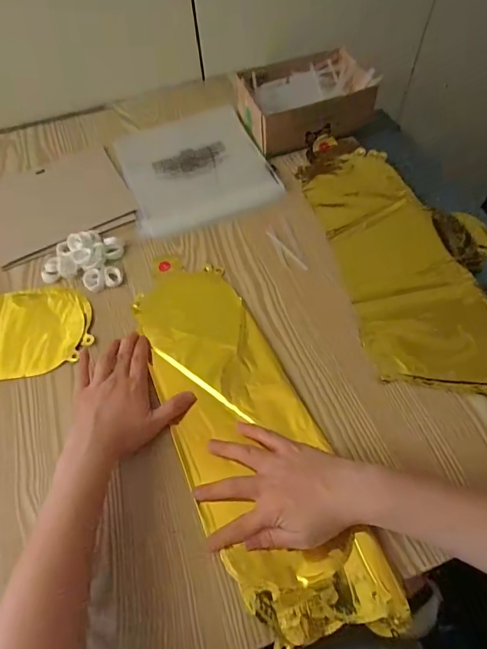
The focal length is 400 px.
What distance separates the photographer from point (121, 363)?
441mm

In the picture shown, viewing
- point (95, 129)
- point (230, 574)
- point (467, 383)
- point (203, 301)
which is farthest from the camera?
point (95, 129)

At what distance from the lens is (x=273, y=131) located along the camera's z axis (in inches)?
24.06

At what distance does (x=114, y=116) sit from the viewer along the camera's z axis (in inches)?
27.30

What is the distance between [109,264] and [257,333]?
0.220 m

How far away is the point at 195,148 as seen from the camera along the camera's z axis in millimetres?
644

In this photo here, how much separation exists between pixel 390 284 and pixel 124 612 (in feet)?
1.497

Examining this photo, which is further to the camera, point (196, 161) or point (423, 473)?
point (196, 161)

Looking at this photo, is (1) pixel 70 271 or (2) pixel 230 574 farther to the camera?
(1) pixel 70 271

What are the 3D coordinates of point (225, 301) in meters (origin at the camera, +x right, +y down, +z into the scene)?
(-0.022, -0.029, 0.492)

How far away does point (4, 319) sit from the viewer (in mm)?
497

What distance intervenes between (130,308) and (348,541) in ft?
1.128

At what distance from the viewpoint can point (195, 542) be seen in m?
0.368

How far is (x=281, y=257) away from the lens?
1.730ft

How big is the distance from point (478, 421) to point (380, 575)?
7.05 inches

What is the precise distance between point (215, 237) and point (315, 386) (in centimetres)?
25.0

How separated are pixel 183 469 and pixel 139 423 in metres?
0.064

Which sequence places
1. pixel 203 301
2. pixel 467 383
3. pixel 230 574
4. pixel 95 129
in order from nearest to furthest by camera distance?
1. pixel 230 574
2. pixel 467 383
3. pixel 203 301
4. pixel 95 129

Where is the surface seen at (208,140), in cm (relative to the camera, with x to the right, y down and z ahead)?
(-5.7, -29.8, 64.9)

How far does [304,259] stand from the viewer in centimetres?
52.1

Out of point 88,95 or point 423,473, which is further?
point 88,95

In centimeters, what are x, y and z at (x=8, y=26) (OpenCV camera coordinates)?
(-33.3, -42.1, 56.6)

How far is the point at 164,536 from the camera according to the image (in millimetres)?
373
